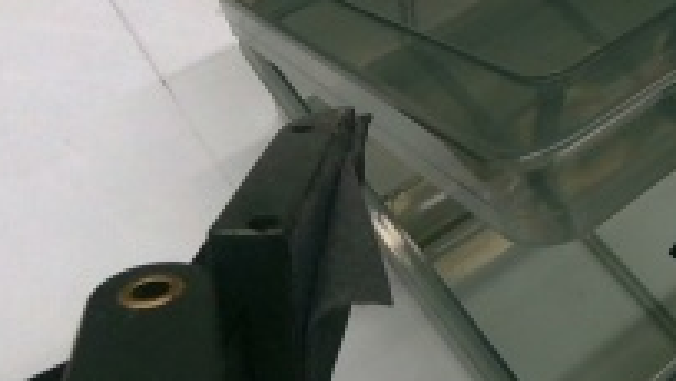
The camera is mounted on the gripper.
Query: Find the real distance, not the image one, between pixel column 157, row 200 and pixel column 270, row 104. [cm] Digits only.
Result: 4.2
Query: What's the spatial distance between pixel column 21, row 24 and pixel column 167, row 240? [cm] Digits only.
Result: 9.9
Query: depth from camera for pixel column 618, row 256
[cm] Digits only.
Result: 18.0
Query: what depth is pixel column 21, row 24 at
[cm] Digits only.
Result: 24.8
